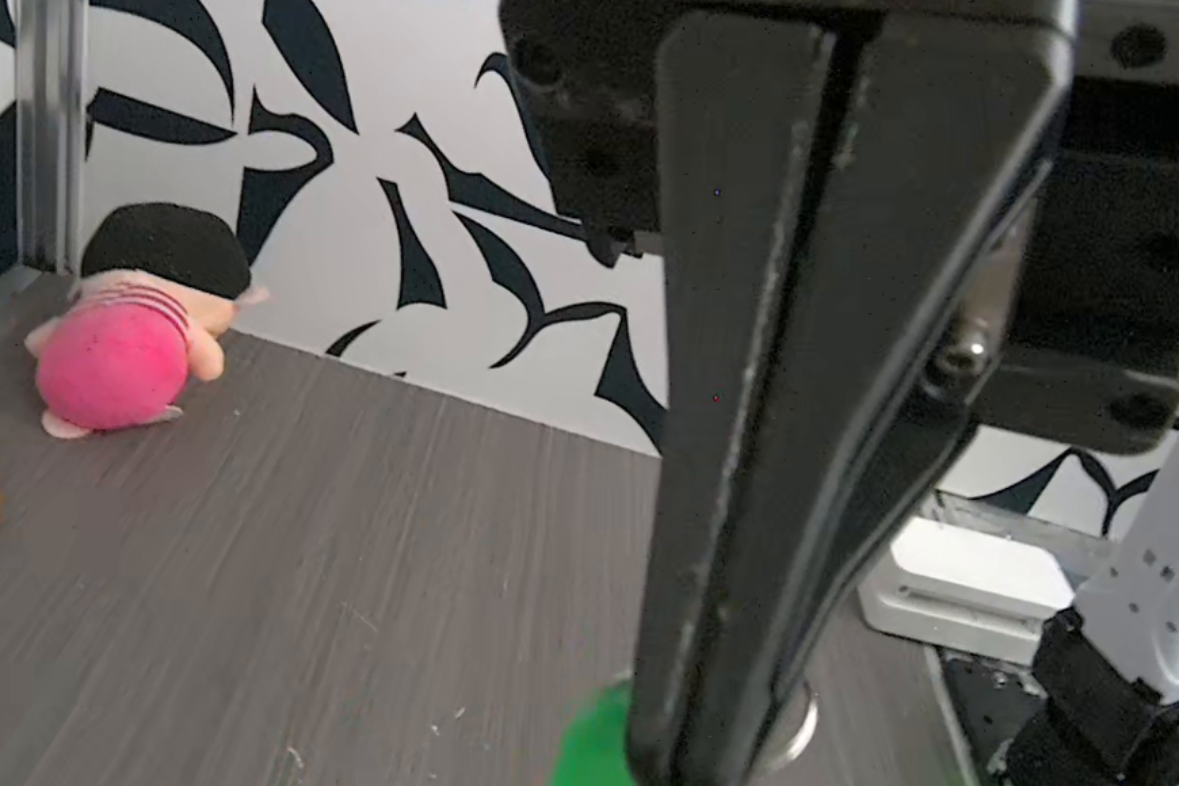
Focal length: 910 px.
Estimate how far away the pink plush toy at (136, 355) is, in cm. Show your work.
True size ≈ 9.9 cm
Edge pixels: (121, 271), (149, 423)
Size in pixels = sqrt((149 - 121)^2 + (423 - 271)^2) = 155 px
Distance from the camera = focal length * true size / size in pixels = 910 * 9.9 / 155 = 58.1 cm
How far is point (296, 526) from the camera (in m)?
0.58
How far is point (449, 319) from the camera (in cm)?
79.2
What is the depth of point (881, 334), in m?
0.09
